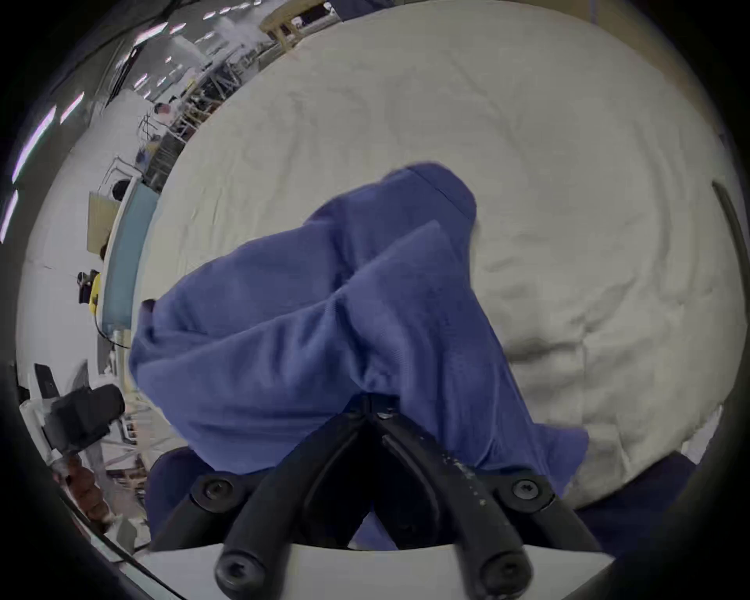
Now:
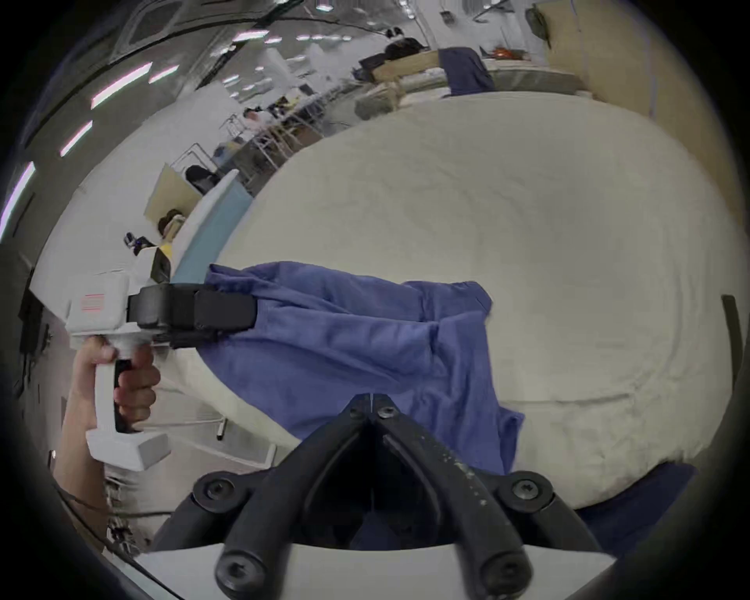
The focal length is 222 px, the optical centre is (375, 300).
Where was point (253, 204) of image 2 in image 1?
[160, 200]
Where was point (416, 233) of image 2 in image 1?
[238, 172]
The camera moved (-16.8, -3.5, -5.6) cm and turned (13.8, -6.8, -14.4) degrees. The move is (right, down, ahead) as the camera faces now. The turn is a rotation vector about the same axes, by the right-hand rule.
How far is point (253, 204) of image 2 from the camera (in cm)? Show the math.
Same point in image 1: (160, 200)
Lens distortion: too large to triangulate
Depth by eye ≈ 79.3 cm
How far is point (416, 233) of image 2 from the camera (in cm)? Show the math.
Same point in image 1: (238, 172)
Lens distortion: too large to triangulate
Depth by eye ≈ 32.3 cm
